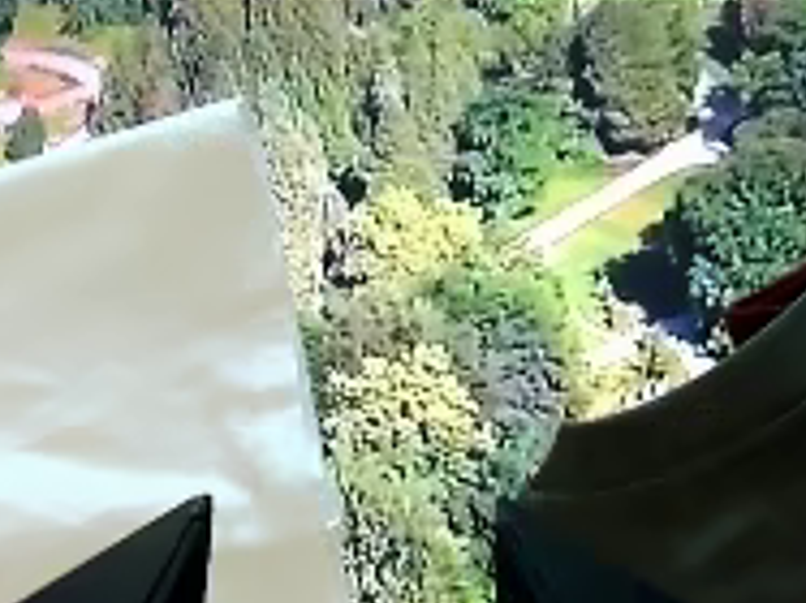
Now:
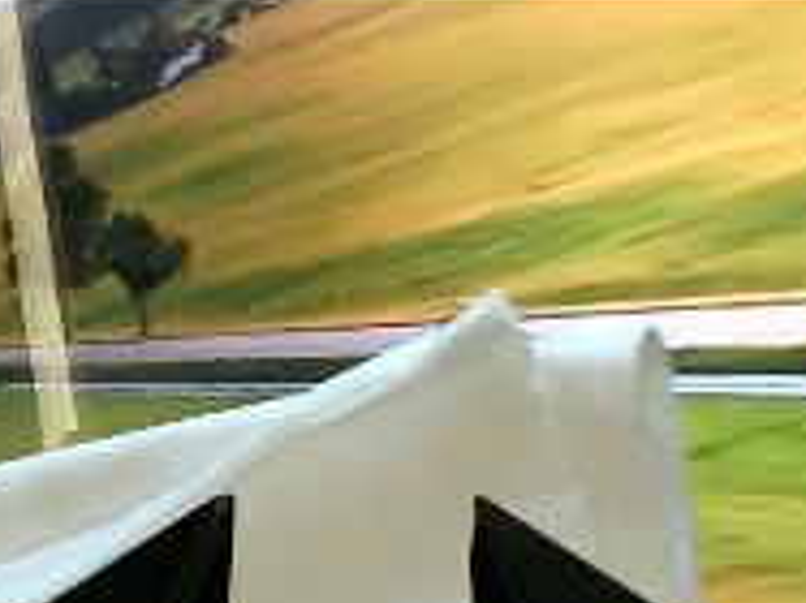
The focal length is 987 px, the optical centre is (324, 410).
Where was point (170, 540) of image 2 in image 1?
on the gripper
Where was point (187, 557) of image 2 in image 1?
on the gripper
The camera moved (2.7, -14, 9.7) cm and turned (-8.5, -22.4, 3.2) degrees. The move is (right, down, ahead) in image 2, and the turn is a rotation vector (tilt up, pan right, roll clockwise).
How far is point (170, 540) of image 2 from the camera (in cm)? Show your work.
Same point in image 1: it moves with the camera, so can't triangulate
Depth ≈ 14.3 cm
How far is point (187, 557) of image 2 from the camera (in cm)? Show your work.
Same point in image 1: it moves with the camera, so can't triangulate
Depth ≈ 13.7 cm
